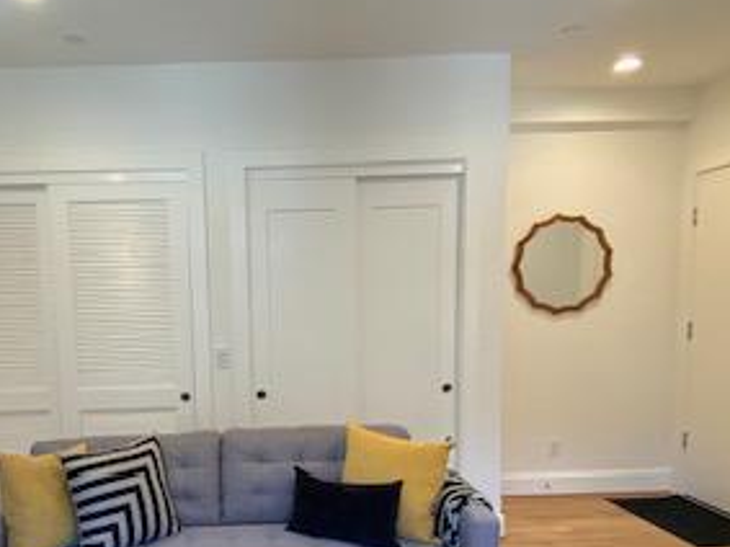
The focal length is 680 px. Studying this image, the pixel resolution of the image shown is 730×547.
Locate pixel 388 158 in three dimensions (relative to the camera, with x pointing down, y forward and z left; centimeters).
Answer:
(-59, 393, -8)

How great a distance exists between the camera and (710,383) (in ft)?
15.2

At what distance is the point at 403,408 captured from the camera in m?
3.95

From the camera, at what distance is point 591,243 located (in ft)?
16.0

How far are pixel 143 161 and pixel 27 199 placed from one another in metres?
0.68

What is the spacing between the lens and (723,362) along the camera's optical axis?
4559mm

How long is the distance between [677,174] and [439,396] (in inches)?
89.4

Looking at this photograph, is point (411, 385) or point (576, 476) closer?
point (411, 385)

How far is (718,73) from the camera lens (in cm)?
465

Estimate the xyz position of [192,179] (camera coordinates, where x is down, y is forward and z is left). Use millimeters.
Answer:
(-496, 3725, 973)

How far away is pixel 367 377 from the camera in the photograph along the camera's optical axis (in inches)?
155

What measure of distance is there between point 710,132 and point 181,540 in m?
4.01

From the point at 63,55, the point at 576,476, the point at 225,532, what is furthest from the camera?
the point at 576,476

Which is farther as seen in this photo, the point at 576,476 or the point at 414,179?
the point at 576,476

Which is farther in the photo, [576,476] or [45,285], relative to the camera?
[576,476]

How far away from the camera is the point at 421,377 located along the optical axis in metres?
3.98

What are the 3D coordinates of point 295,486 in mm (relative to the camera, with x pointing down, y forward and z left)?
(902, 2758, 305)

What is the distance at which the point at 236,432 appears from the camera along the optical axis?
9.54 ft

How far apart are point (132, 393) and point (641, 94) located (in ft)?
11.9

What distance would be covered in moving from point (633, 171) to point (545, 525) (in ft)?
7.73

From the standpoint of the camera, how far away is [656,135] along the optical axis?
4.98m

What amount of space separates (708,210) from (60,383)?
160 inches

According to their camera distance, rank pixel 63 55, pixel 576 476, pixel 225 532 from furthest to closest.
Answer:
1. pixel 576 476
2. pixel 63 55
3. pixel 225 532
